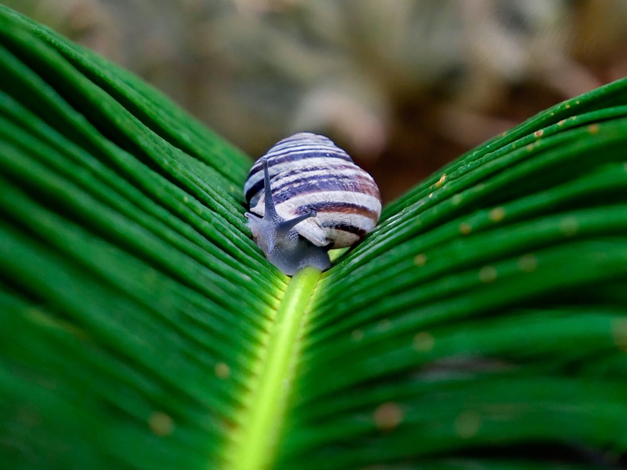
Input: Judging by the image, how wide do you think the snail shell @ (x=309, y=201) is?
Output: 0.7 inches
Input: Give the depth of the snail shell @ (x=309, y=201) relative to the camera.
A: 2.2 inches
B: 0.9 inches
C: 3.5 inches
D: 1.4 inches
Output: C
